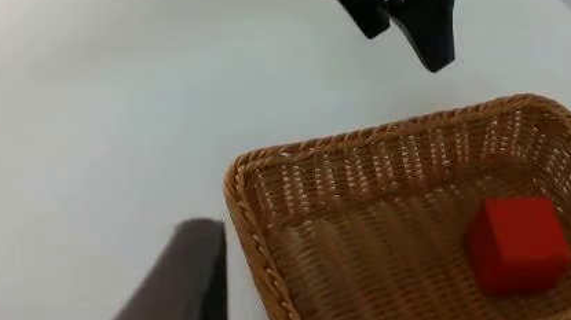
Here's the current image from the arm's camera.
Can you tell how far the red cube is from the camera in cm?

56.5 centimetres

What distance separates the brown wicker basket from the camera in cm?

61.7 centimetres

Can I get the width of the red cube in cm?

7.2 centimetres

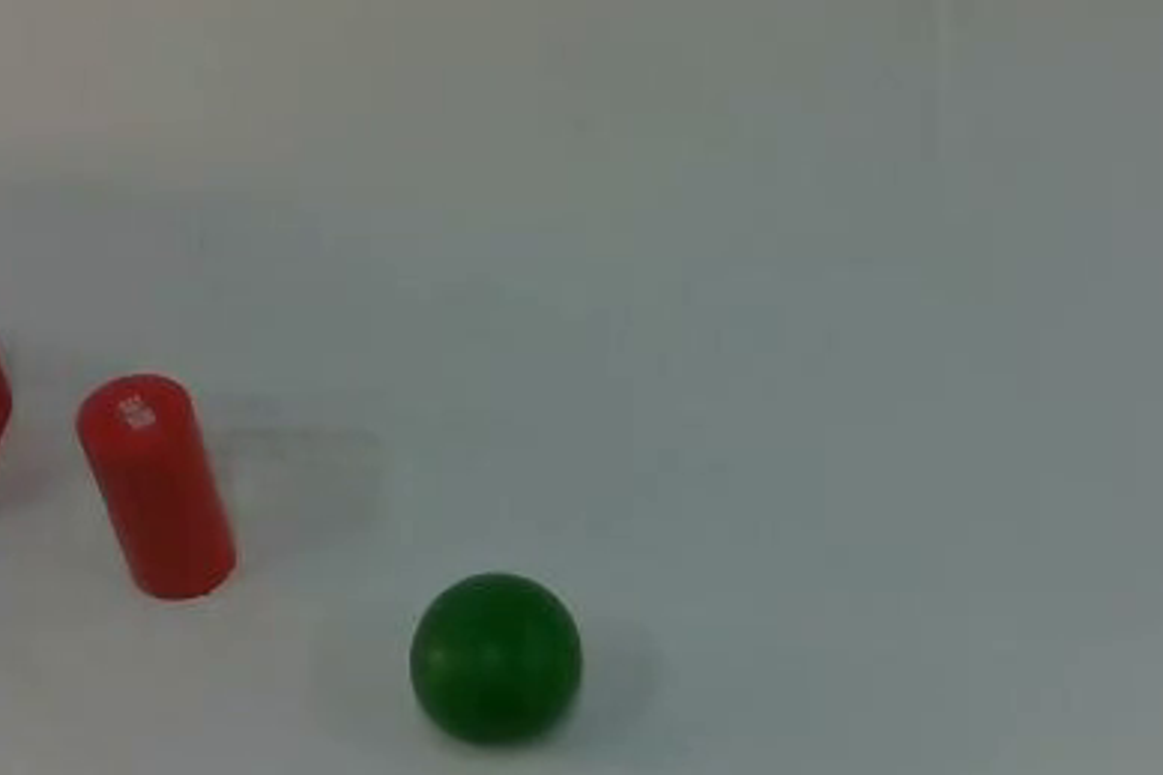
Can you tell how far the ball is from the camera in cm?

45.0 centimetres

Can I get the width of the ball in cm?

4.3 centimetres

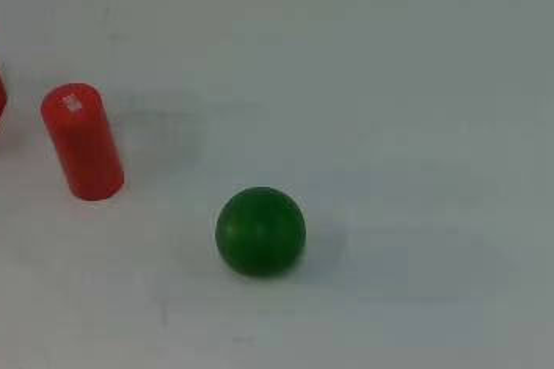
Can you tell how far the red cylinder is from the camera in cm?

46.9 centimetres

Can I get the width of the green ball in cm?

4.3 centimetres

